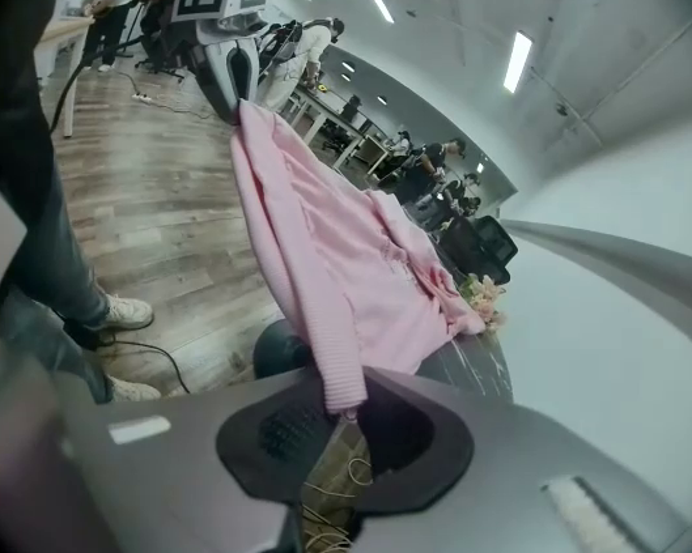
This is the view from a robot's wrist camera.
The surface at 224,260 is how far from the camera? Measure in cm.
Approx. 92.2 cm.
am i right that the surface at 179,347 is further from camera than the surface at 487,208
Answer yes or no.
No.
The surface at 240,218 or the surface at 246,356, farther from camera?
The surface at 240,218.
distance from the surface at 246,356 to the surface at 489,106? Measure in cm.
Approx. 506.7 cm.
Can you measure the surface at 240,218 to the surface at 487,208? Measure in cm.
Approx. 479.2 cm.
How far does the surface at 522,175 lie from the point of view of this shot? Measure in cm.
Approx. 268.0 cm.
